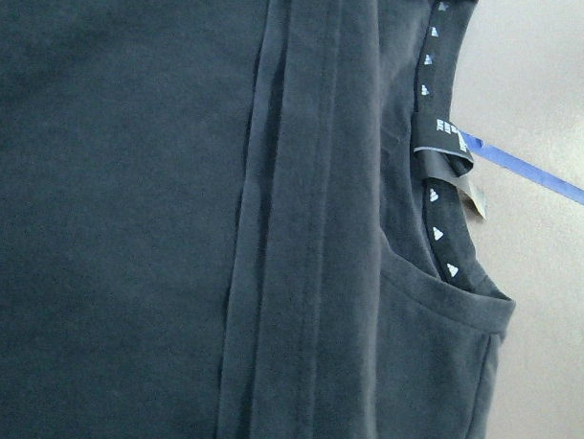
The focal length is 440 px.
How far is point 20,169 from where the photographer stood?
0.14m

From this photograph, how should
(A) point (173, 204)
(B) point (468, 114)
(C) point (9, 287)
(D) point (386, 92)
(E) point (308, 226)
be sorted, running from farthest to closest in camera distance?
1. (B) point (468, 114)
2. (D) point (386, 92)
3. (E) point (308, 226)
4. (A) point (173, 204)
5. (C) point (9, 287)

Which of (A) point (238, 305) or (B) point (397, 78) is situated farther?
(B) point (397, 78)

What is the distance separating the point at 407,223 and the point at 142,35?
0.14 m

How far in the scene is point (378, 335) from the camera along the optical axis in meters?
0.19

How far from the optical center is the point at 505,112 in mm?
271

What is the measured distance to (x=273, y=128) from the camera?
0.18m

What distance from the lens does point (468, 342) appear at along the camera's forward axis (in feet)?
0.67

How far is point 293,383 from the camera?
0.17 m

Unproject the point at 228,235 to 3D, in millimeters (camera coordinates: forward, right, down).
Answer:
(167, -24, 6)

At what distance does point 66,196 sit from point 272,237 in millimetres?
73

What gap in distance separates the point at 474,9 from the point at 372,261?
16.9 cm

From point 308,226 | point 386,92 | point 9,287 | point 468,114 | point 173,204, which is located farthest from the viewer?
point 468,114

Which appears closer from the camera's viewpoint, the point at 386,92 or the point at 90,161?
the point at 90,161

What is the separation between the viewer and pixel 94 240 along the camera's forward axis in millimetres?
145

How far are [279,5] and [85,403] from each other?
17.1cm

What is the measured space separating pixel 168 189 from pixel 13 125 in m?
0.05

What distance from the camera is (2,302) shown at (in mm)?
130

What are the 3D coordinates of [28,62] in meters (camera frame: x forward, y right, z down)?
(0.144, -0.086, -0.051)

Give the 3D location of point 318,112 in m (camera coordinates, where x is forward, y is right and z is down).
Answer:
(0.193, 0.011, -0.047)

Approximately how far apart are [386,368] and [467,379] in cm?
4.3

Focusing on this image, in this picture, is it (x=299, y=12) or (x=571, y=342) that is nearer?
(x=299, y=12)

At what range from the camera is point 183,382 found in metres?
0.15
